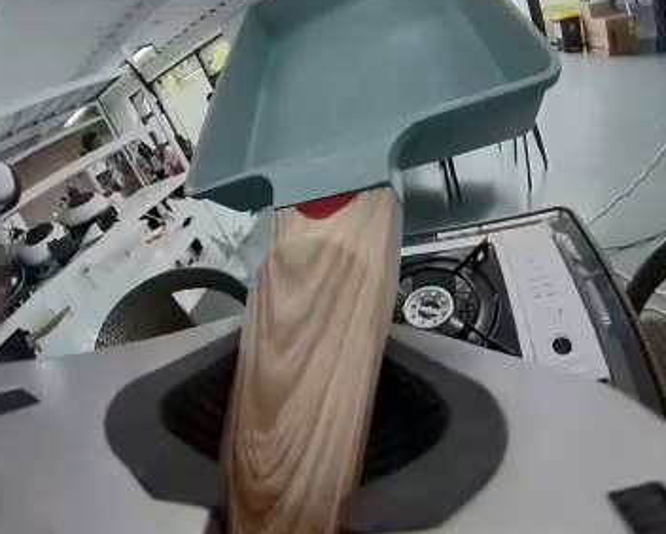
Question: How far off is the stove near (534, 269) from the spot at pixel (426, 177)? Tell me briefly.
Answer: 6.0 ft or so.

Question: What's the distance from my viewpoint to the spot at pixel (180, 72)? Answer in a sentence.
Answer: It's 14.3 ft away.

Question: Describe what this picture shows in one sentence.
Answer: A close-up view from a gripper shows a grey-green tray-like object attached to a wood-grain piece, with a portable stove behind it in a bright room with a shiny floor.

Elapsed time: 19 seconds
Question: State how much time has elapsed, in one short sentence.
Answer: 19 seconds have elapsed.

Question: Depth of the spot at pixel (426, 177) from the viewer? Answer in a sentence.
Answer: It's about 6.6 ft away.

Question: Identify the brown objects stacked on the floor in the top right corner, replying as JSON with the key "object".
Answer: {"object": "cardboard boxes"}

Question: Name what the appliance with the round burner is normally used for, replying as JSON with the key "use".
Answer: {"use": "cooking or heating food"}

